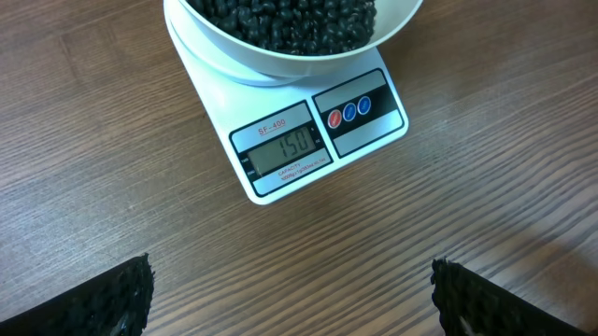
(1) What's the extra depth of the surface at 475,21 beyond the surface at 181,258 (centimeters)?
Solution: 7.2
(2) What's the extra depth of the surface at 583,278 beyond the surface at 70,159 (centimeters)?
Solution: 6.6
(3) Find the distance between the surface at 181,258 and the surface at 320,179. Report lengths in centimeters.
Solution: 12.8
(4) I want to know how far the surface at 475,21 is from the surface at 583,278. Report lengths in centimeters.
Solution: 27.8
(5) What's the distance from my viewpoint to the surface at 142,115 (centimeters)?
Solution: 24.3
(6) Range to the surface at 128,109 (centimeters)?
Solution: 24.1
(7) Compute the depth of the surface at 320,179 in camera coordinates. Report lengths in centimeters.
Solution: 26.1
